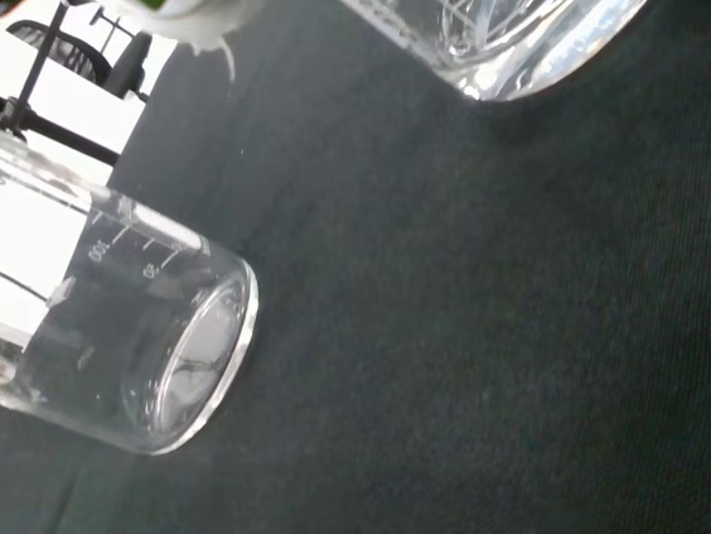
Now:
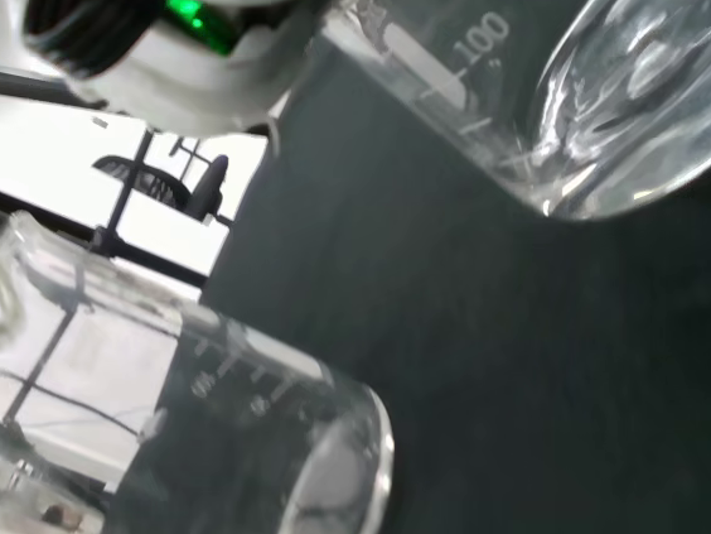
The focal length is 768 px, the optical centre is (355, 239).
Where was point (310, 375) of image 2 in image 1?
[191, 246]
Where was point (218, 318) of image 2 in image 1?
[110, 194]
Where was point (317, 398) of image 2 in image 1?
[198, 266]
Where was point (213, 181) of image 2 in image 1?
[135, 56]
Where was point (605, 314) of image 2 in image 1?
[418, 208]
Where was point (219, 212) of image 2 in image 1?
[141, 90]
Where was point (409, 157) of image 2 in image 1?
[303, 59]
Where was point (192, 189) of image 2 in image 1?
[113, 63]
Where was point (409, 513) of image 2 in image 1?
[263, 359]
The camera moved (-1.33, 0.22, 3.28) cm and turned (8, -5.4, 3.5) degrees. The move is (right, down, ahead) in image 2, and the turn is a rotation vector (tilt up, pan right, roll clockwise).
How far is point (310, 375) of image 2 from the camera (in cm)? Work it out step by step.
In image 1: (191, 246)
Lens distortion: small
Corrected for the turn = (191, 246) rotated by (-8, 5.4, -3.5) degrees = (268, 361)
Shift in x = 268 - 310 = -42 px
Pixels from centre = 268 - 355 = -87 px
Depth = (focal length * move right - pixels from centre * move ahead) / shift = (768 * (-1.33) - (-87) * 3.28) / (-42) = (-1021.44 - (-285.36)) / (-42) = -736.08 / (-42) = 17.5 cm
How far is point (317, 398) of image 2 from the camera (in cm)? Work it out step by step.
In image 1: (198, 266)
Lens distortion: small
Corrected for the turn = (198, 266) rotated by (-8, 5.4, -3.5) degrees = (276, 381)
Shift in x = 276 - 317 = -41 px
Pixels from centre = 276 - 355 = -79 px
Depth = (focal length * move right - pixels from centre * move ahead) / shift = (768 * (-1.33) - (-79) * 3.28) / (-41) = (-1021.44 - (-259.12)) / (-41) = -762.32 / (-41) = 18.6 cm
